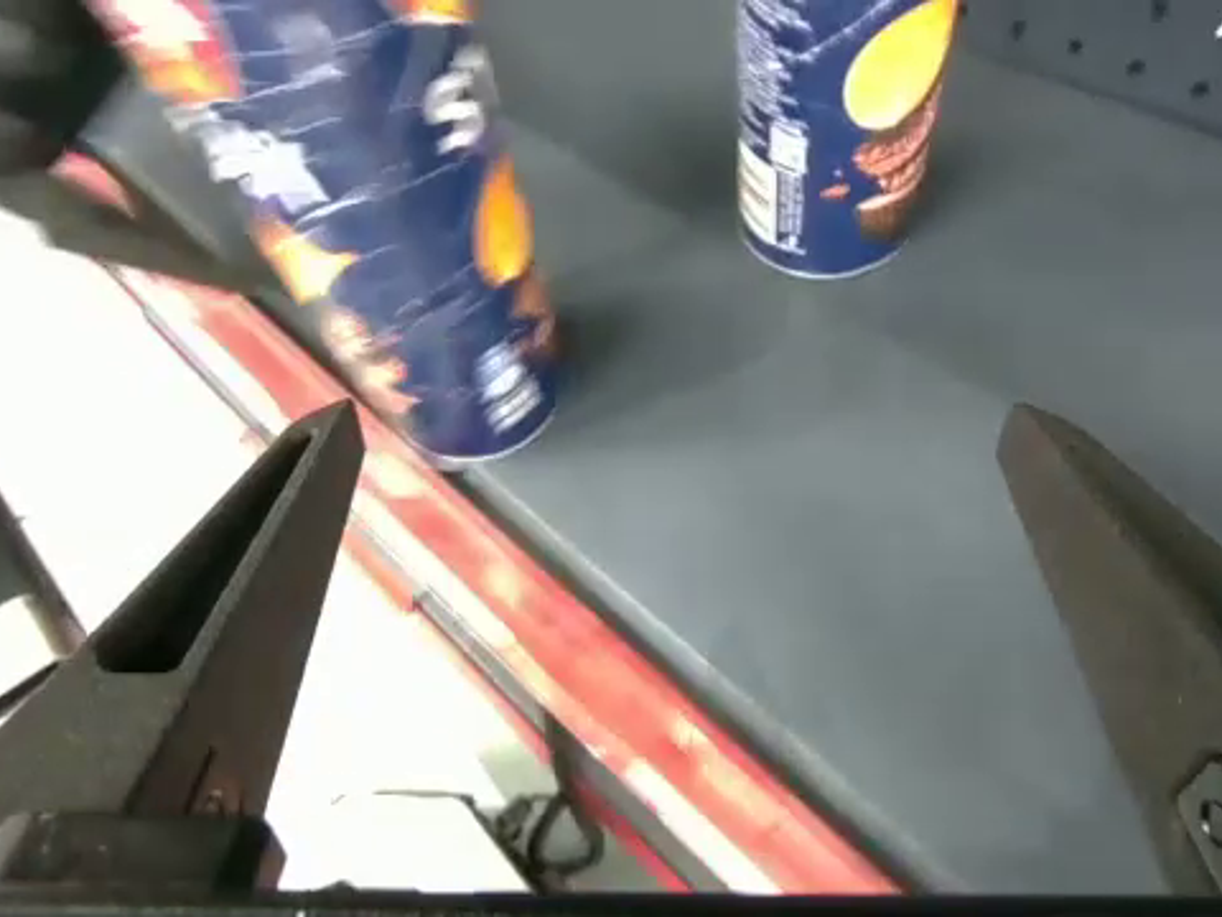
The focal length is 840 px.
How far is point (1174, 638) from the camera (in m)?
0.083
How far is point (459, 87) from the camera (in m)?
0.171
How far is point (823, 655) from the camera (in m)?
0.232
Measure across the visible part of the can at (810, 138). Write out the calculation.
Physical span ≈ 6.0 cm
Endpoints: (742, 138), (930, 138)
Span in the image = 930 − 742 = 188 px
